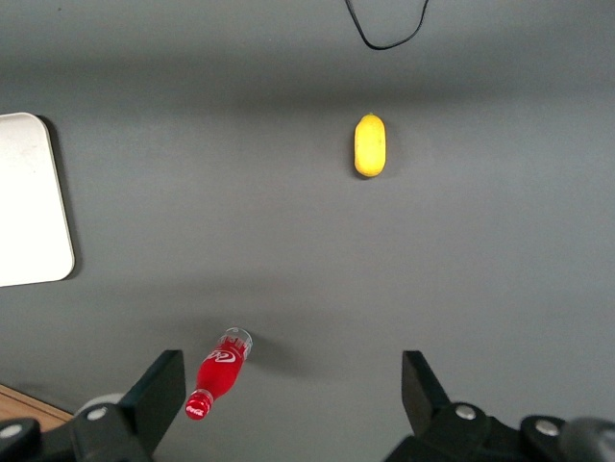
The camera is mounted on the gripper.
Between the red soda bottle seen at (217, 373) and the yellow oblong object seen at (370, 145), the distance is 35.5 cm.
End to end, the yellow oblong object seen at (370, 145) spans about 8.7 cm.
